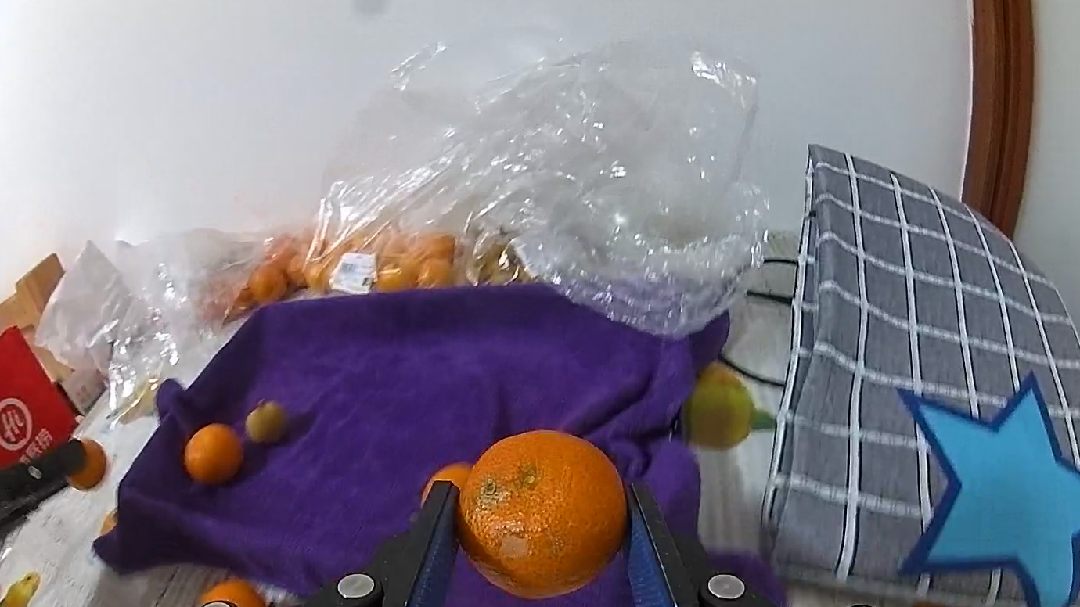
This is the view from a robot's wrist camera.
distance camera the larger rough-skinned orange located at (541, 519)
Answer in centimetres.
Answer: around 10.0 cm
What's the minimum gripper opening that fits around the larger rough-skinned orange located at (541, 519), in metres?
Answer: around 0.038 m
